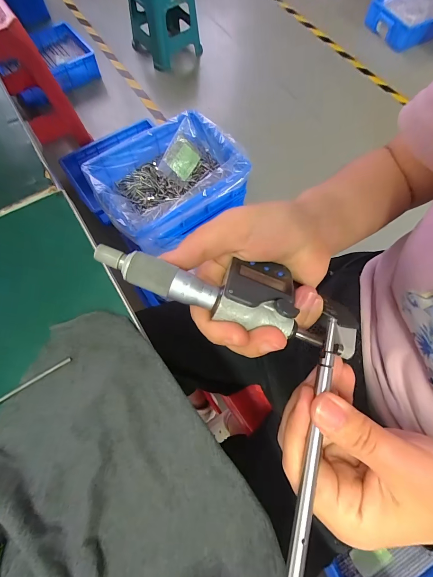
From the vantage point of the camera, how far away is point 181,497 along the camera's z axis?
0.182 meters

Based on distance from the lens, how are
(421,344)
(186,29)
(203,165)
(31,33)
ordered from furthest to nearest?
(186,29) > (31,33) > (203,165) > (421,344)

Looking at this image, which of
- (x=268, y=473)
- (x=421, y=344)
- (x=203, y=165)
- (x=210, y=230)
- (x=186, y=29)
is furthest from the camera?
(x=186, y=29)

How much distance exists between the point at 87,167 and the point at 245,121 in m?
1.141

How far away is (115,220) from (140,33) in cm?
101.5

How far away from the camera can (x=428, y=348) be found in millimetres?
220

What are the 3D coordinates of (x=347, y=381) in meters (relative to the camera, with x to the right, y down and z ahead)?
(0.082, 0.058, 0.177)

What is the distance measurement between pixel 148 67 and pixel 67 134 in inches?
21.37

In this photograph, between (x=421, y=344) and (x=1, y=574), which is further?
(x=421, y=344)

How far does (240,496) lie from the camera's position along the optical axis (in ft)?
0.603

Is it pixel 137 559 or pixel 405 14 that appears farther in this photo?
pixel 405 14

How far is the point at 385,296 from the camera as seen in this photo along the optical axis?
0.281 m

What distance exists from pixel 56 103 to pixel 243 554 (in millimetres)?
1233

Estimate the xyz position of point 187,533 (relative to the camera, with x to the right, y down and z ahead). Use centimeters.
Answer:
(-1.8, 15.3, 17.7)

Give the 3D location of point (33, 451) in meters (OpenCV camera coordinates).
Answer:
(-0.120, 0.107, 0.186)

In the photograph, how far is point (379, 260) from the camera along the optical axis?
340 mm

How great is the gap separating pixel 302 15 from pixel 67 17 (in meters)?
1.188

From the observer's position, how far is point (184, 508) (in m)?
0.180

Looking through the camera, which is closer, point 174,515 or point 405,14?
point 174,515

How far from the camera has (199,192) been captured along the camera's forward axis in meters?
0.850

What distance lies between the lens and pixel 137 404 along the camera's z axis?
7.79 inches

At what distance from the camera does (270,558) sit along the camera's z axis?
16.9cm

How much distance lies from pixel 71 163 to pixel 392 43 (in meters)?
1.571
